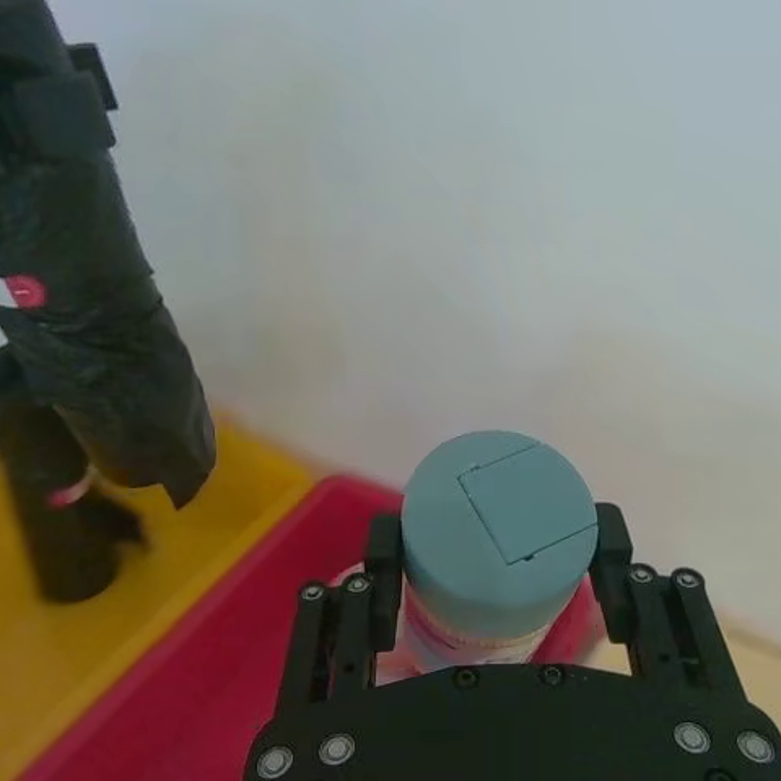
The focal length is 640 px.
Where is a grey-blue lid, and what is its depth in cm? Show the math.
Location: (497, 508)
Opposite edges: (499, 431), (499, 638)
Size in the image = 638 - 431 = 207 px
True size ≈ 5.0 cm
Distance = focal length * true size / size in the image = 640 * 5.0 / 207 = 15.5 cm
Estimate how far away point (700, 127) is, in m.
0.245
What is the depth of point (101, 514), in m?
0.368
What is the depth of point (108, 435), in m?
0.227
